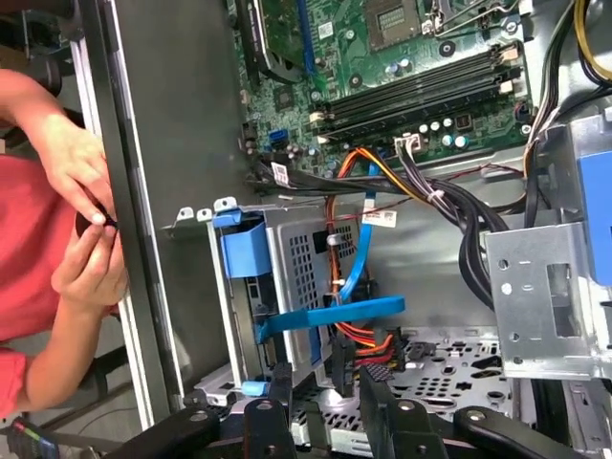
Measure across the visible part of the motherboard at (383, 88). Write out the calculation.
True size ~ 25.2 cm
Edges: (241, 88), (527, 88)
Size in pixels = 527 - 241 = 286 px
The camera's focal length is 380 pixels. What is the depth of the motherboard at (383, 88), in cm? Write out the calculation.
Distance = focal length * true size / size in pixels = 380 * 25.2 / 286 = 33.5 cm
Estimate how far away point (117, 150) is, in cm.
24.5
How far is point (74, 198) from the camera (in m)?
0.460
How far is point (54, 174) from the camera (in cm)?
47.2
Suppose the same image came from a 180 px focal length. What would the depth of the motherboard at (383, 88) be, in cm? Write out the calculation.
Distance = focal length * true size / size in pixels = 180 * 25.2 / 286 = 15.9 cm
